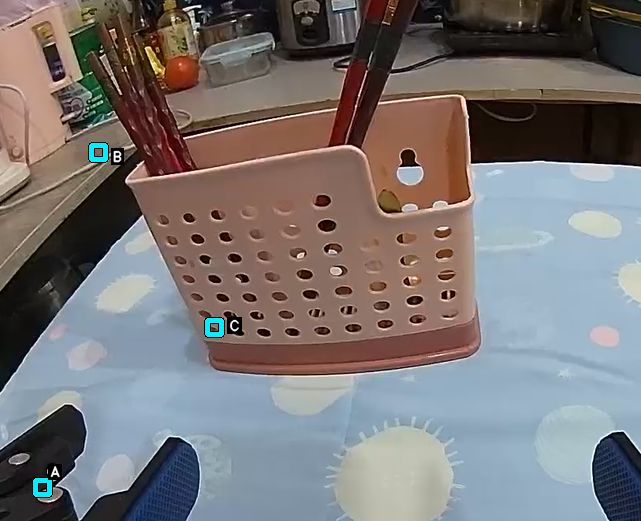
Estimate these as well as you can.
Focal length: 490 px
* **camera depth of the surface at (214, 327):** 31 centimeters.
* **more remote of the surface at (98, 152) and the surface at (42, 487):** The surface at (98, 152).
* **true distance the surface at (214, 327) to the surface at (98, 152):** 45 centimeters.
